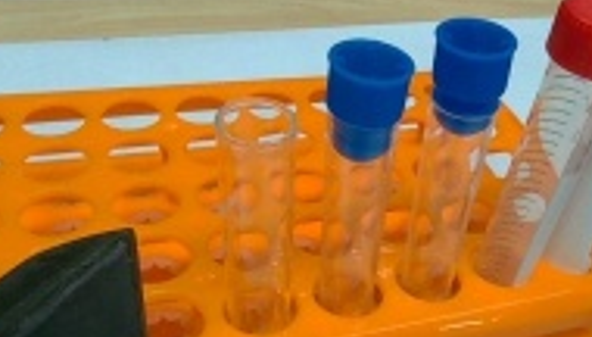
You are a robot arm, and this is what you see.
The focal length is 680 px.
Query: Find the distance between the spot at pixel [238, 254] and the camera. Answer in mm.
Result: 145 millimeters
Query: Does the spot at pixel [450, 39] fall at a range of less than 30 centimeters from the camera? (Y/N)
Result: Y
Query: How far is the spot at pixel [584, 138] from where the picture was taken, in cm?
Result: 14.3 centimeters
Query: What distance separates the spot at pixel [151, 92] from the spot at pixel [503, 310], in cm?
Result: 13.8 centimeters
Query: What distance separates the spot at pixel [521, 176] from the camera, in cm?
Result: 15.6 centimeters
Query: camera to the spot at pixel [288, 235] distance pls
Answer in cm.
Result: 14.5 centimeters
